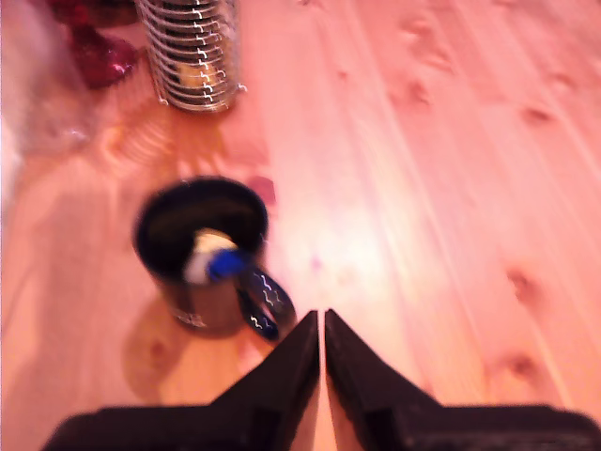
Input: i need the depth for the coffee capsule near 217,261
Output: ~30.7 cm
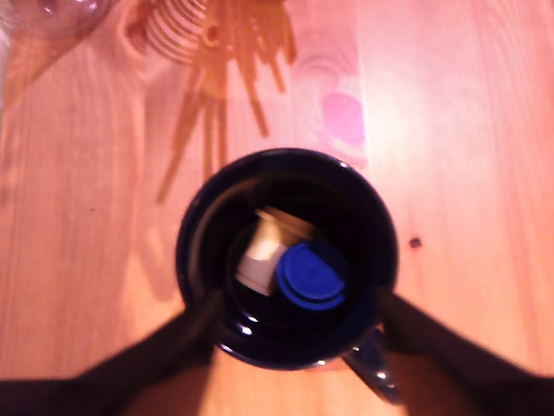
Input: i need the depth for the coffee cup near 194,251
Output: ~15.9 cm
